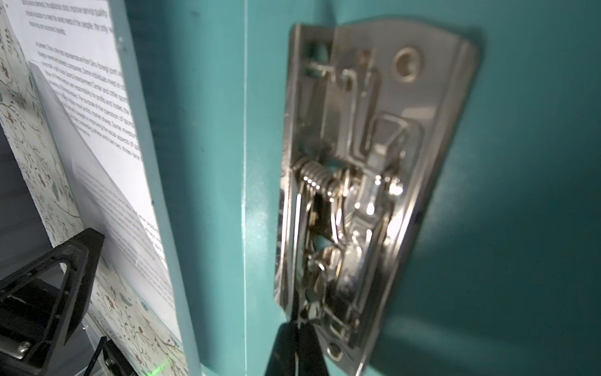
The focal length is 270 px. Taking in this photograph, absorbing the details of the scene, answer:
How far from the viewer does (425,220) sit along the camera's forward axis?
6.2cm

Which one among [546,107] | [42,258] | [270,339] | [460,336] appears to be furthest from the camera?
[42,258]

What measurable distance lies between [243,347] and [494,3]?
15.5cm

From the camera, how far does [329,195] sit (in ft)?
0.236

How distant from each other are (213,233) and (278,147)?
0.184ft

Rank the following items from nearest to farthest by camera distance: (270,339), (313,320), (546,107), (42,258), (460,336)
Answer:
(546,107)
(460,336)
(313,320)
(270,339)
(42,258)

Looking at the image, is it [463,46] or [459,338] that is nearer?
[463,46]

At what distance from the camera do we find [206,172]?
0.333ft

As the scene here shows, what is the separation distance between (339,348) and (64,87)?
0.678 feet

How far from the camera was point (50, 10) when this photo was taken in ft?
0.456

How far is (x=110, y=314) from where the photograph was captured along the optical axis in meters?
0.356

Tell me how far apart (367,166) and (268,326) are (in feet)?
0.285

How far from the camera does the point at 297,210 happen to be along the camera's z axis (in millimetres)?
79

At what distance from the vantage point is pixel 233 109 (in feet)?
0.268

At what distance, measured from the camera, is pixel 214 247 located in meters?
0.120

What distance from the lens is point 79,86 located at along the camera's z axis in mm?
151

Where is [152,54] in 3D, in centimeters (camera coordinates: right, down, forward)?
(-5.1, -4.3, 9.2)

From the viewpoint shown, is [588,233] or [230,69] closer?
[588,233]

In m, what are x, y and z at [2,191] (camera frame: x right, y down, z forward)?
(-0.477, 0.005, 0.429)

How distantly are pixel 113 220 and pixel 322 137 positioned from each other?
7.88 inches

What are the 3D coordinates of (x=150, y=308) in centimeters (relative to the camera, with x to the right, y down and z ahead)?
(-12.7, 9.5, 22.9)

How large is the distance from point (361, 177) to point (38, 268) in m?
0.243
